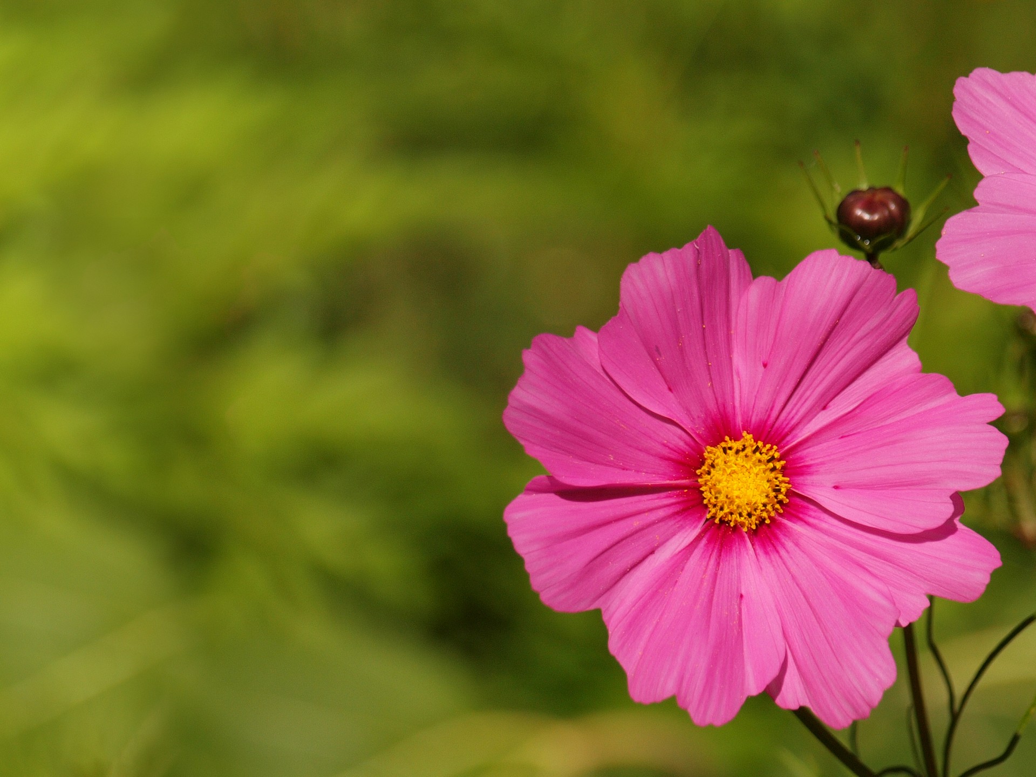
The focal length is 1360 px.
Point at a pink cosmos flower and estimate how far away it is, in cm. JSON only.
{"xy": [752, 481], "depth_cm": 19.4}
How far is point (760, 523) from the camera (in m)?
0.195
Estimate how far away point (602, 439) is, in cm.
19.3
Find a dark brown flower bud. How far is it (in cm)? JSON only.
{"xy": [874, 216], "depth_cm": 18.7}
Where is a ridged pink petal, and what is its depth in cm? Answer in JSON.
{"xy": [827, 621], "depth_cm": 18.0}
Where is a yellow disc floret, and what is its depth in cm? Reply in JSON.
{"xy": [743, 482], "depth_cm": 19.5}
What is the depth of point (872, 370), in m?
0.187
